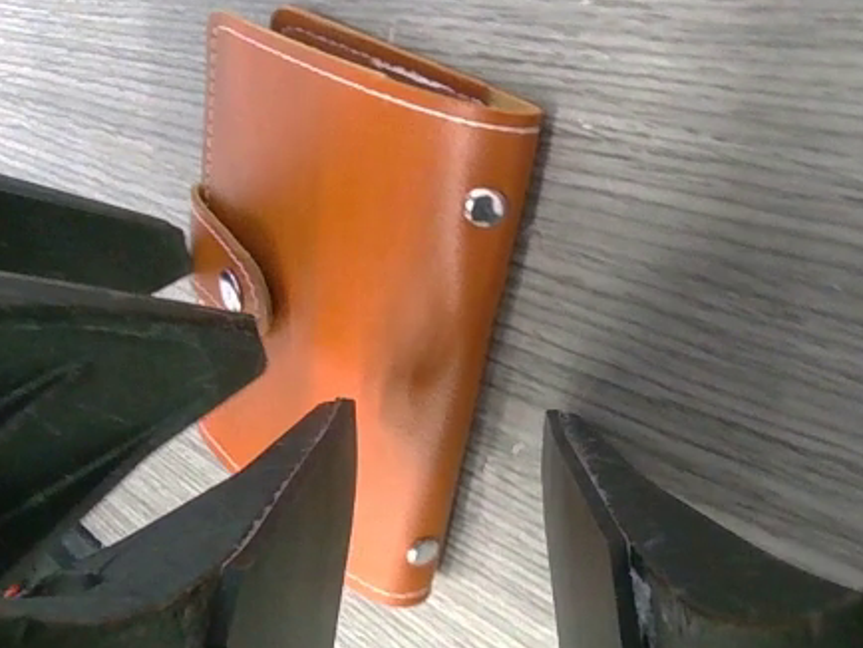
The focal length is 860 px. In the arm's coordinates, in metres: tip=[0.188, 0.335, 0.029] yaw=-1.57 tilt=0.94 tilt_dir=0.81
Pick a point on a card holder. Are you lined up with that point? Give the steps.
Card holder: pixel (368, 152)
Where the gripper would land if lowered straight down: (477, 416)
Gap right in the picture ≈ -0.016 m
Gap up in the picture ≈ 0.047 m
Picture right, in the arm's axes = (cos(yaw), sin(yaw)) = (cos(-1.57), sin(-1.57)) = (0.001, -1.000)
Picture up, in the arm's axes = (-sin(yaw), cos(yaw)) = (1.000, 0.001)
Move = gap right × picture right + gap up × picture up = -0.016 × (0.001, -1.000) + 0.047 × (1.000, 0.001) = (0.047, 0.016) m
New position = tip + move = (0.188, 0.335) + (0.047, 0.016) = (0.235, 0.351) m
Distance to move = √(0.047² + 0.016²) = 0.050 m
Lined up (within 0.02 m)? 0.050 ≥ 0.02, so no
